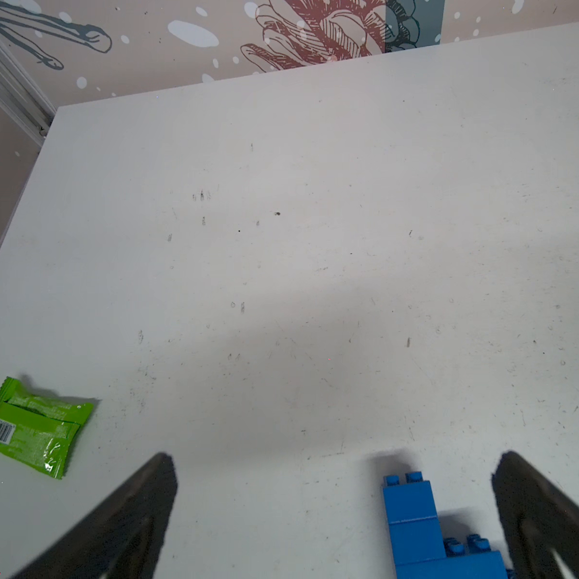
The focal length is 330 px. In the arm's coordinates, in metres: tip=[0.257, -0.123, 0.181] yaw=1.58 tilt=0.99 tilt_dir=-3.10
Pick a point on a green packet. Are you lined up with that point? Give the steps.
Green packet: pixel (30, 425)
Where the gripper would land if lowered straight down: (344, 477)
Gap right in the picture ≈ -0.253 m
Gap up in the picture ≈ 0.034 m
Picture right, in the arm's axes = (cos(yaw), sin(yaw)) = (cos(1.58), sin(1.58)) = (-0.009, 1.000)
Picture up, in the arm's axes = (-sin(yaw), cos(yaw)) = (-1.000, -0.009)
Move = gap right × picture right + gap up × picture up = -0.253 × (-0.009, 1.000) + 0.034 × (-1.000, -0.009) = (-0.032, -0.253) m
Target = tip + move = (0.257, -0.123) + (-0.032, -0.253) = (0.225, -0.376) m
Distance to move = √((-0.032)² + (-0.253)²) = 0.255 m
Lined up (within 0.02 m)? 0.255 ≥ 0.02, so no
